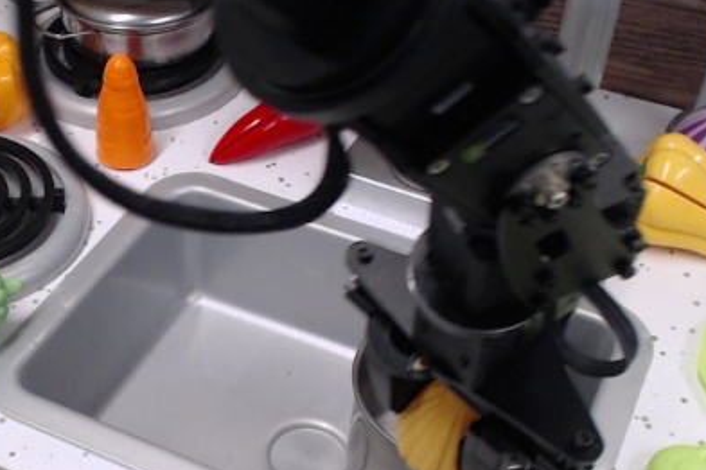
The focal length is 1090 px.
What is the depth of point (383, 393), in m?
0.391
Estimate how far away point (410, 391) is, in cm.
39.9
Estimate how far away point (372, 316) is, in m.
0.376
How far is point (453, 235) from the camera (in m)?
0.280
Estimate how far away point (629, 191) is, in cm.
26.9
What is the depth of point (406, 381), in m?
0.387
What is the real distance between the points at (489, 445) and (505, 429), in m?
0.007
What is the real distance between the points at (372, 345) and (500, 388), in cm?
4.9
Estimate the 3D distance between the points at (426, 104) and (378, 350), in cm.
16.2
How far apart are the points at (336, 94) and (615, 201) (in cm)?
11.7
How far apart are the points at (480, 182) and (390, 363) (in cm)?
13.9
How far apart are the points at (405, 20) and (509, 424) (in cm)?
19.4
